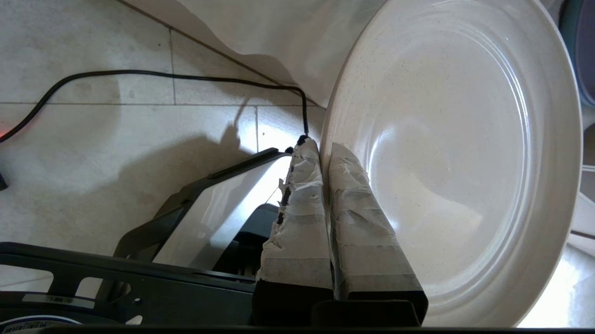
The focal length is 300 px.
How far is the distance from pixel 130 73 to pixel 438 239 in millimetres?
636

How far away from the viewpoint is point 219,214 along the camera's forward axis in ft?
1.563

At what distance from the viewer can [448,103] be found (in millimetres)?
173

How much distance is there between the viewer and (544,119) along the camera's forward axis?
0.187 m

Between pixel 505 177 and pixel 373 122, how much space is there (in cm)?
10.6

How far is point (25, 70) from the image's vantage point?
52.7cm

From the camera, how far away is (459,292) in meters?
0.180

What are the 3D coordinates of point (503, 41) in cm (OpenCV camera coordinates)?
(11.9, -7.5, 17.3)

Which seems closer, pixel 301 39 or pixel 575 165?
pixel 575 165

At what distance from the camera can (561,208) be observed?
184 mm

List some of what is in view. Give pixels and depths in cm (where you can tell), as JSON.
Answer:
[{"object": "black cable", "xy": [162, 75]}, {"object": "plate", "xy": [456, 163], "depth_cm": 17.9}]

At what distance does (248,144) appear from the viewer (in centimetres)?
72.9

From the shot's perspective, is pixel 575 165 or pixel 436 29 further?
pixel 575 165

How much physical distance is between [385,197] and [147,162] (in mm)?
595

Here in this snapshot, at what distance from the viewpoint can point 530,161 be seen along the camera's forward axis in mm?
193

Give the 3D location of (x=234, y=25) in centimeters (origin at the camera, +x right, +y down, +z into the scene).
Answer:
(-8.5, -19.8, 40.8)

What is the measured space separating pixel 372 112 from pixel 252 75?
603mm

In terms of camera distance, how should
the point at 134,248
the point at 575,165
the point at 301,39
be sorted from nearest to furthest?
1. the point at 575,165
2. the point at 301,39
3. the point at 134,248
